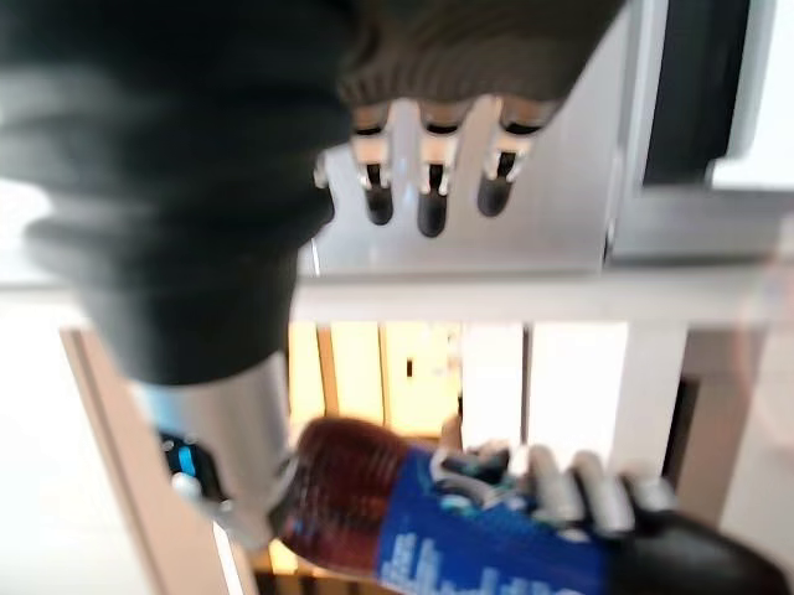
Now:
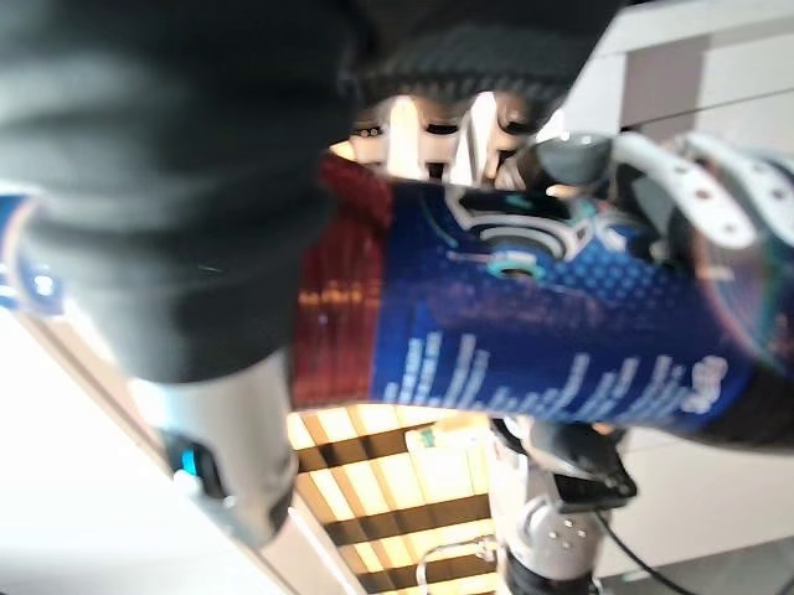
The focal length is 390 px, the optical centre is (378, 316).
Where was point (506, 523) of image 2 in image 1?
out of view
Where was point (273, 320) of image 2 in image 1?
on the gripper
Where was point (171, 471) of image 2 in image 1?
on the gripper
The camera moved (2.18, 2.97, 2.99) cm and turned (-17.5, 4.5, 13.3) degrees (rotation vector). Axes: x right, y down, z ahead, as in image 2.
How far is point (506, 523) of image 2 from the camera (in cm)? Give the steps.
Same point in image 1: out of view, so can't triangulate
Estimated depth ≈ 22.9 cm
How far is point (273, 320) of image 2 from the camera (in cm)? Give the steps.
Same point in image 1: it moves with the camera, so can't triangulate
Estimated depth ≈ 6.3 cm
